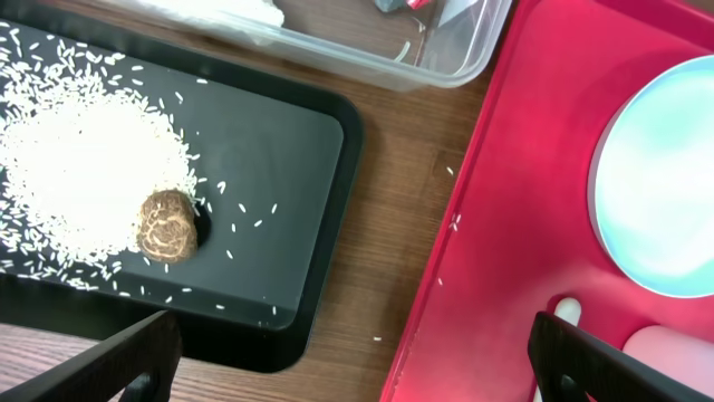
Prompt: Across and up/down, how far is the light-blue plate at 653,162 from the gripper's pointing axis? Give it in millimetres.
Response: right by 236 mm; down by 25 mm

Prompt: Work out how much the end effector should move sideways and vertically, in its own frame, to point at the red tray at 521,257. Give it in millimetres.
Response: right by 131 mm; down by 94 mm

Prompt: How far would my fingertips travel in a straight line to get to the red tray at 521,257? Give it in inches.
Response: 9.2 in

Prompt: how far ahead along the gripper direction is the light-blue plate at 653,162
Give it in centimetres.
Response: 20.0 cm

